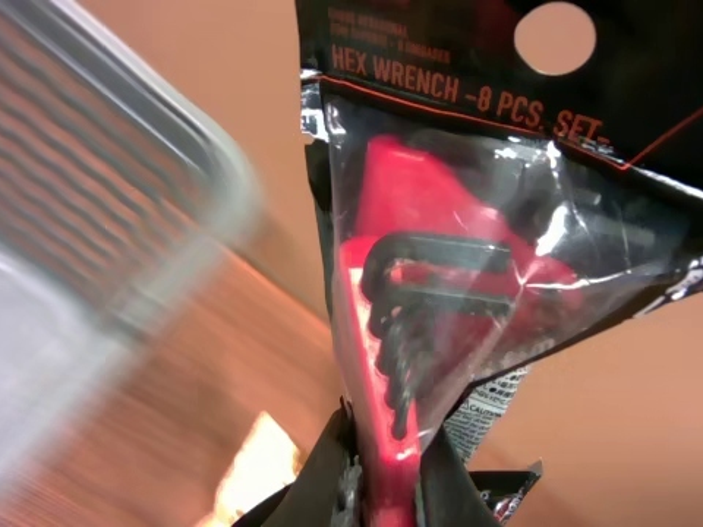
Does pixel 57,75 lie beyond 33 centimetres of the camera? yes
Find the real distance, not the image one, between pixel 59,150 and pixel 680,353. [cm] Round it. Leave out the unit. 82
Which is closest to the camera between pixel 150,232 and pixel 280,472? pixel 280,472
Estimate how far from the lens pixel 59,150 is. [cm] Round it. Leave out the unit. 60
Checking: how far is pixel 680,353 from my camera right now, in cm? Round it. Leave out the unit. 58
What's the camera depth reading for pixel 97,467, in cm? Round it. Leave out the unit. 45
